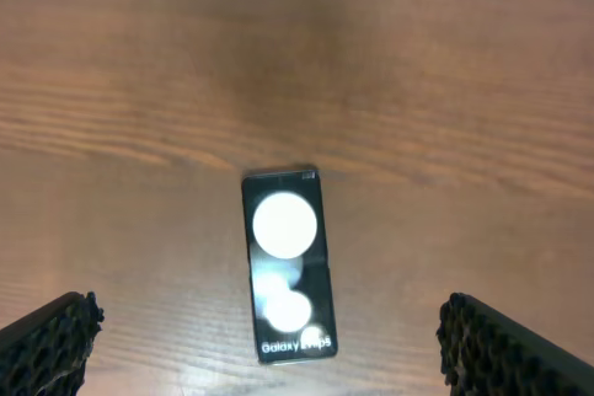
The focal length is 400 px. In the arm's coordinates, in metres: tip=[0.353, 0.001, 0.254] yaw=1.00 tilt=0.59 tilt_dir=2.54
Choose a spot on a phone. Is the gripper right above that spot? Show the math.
Phone: pixel (295, 332)
Where the gripper would land: (260, 254)
Error right in the image ~ 0.031 m
Error up in the image ~ -0.065 m
Image right, in the arm's axes = (cos(yaw), sin(yaw)) = (cos(1.00), sin(1.00)) = (0.540, 0.841)
Image up, in the arm's axes = (-sin(yaw), cos(yaw)) = (-0.841, 0.540)
Move = error right * image right + error up * image up = 0.031 * (0.540, 0.841) + (-0.065) * (-0.841, 0.540) = (0.071, -0.009) m
Goal = tip + move = (0.353, 0.001) + (0.071, -0.009) = (0.424, -0.008) m
Distance to move = sqrt(0.071**2 + (-0.009)**2) = 0.072 m
Lined up (within 0.02 m)? 0.072 >= 0.02, so no
